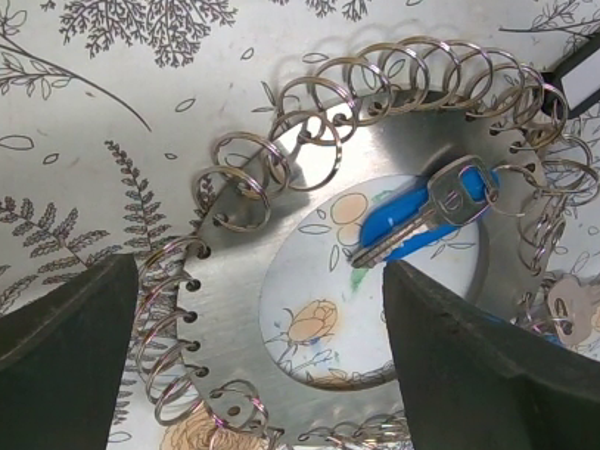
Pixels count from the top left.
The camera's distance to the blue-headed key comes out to 18.6 centimeters.
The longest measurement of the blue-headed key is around 5.4 centimeters.
